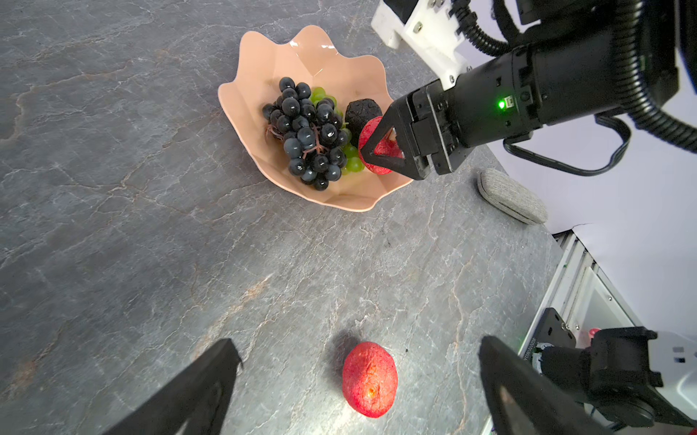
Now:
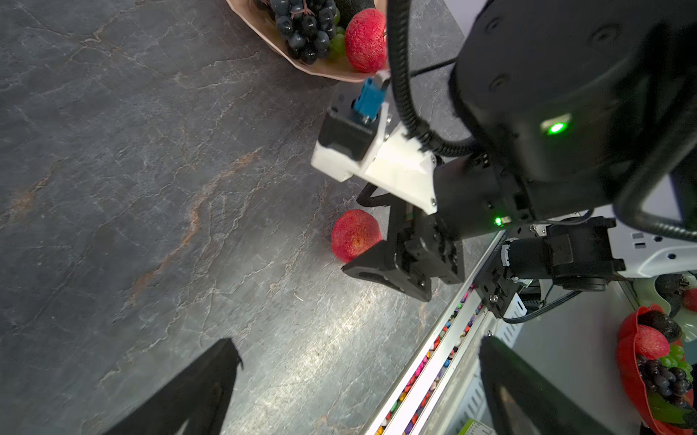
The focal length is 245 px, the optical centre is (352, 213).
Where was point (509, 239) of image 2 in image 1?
[540, 344]
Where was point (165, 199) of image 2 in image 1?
[169, 350]
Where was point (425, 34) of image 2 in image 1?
hidden
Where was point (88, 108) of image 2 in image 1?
[104, 259]
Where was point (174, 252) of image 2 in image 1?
hidden
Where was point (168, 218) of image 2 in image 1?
[170, 372]
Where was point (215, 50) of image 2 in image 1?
[232, 179]
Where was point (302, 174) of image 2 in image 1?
[313, 299]
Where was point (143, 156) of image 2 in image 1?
[152, 302]
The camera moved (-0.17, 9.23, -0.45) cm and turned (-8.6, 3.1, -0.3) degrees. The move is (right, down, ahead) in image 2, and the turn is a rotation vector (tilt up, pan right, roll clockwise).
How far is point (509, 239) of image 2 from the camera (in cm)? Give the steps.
In image 1: (540, 344)
Lens distortion: small, but non-square pixels can throw off triangulation
Estimated depth ≈ 42.5 cm
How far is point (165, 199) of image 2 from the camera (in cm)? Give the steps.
In image 1: (169, 350)
Lens distortion: small, but non-square pixels can throw off triangulation
Estimated depth ≈ 22.8 cm
